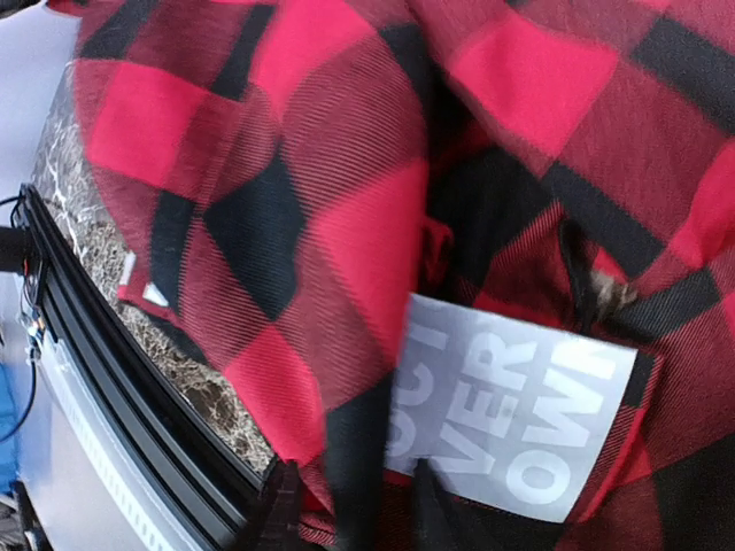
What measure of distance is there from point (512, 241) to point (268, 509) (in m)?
0.095

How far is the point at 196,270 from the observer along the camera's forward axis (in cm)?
10.4

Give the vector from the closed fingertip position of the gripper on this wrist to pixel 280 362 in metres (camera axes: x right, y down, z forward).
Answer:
(-0.021, -0.029, 0.008)

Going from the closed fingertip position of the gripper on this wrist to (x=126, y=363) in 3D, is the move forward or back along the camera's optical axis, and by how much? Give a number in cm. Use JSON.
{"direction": "forward", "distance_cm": 14.5}

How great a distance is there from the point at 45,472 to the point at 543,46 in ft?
2.088

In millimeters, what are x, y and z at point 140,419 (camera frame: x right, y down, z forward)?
(-146, 97, 226)

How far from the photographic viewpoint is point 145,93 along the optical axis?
0.105 m

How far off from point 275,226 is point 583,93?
9.1cm

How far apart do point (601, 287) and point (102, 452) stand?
360 millimetres

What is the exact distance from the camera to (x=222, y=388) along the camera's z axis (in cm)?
18.6

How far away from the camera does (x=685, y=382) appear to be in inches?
3.13

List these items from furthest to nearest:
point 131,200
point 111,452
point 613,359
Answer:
point 111,452, point 131,200, point 613,359

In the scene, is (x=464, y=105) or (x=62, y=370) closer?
(x=464, y=105)

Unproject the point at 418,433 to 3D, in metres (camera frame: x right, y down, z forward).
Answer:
(0.018, 0.045, 0.105)

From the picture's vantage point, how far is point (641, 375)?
0.264 ft

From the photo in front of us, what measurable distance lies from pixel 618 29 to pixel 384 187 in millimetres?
88

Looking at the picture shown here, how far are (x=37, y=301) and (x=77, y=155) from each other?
183mm

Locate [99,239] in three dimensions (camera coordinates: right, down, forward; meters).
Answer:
(-0.212, -0.030, 0.276)

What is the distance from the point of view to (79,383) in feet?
0.937

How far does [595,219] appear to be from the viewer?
9.1cm

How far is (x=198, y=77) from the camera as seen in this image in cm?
10.8

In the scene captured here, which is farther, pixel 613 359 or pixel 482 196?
pixel 482 196

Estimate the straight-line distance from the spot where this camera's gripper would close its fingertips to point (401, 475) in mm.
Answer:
19

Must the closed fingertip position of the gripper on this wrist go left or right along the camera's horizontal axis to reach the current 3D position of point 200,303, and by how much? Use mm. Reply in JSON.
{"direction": "left", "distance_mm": 44}

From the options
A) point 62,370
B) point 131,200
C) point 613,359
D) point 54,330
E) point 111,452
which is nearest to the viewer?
point 613,359

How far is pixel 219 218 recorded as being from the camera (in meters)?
0.105

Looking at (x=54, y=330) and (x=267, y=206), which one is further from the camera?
(x=54, y=330)
